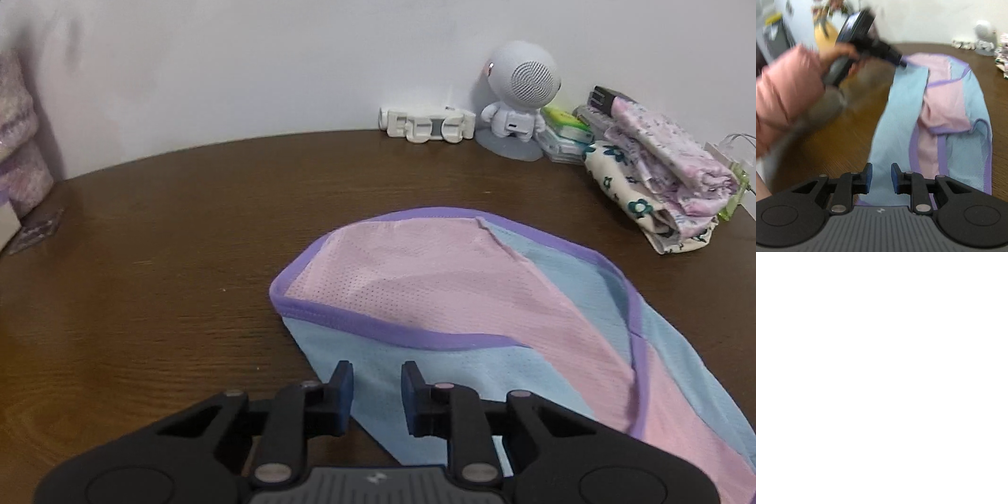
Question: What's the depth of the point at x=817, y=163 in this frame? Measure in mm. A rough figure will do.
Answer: 238

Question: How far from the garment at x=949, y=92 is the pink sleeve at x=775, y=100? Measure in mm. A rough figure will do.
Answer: 347

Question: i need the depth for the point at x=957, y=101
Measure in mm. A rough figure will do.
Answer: 240

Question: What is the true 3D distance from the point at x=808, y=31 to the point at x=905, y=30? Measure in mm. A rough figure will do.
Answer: 1662

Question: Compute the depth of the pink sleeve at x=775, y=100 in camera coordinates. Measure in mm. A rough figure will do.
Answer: 225

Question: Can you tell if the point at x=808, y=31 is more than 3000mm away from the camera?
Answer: No

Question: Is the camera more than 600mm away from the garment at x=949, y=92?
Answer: No

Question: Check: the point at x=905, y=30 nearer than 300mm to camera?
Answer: No

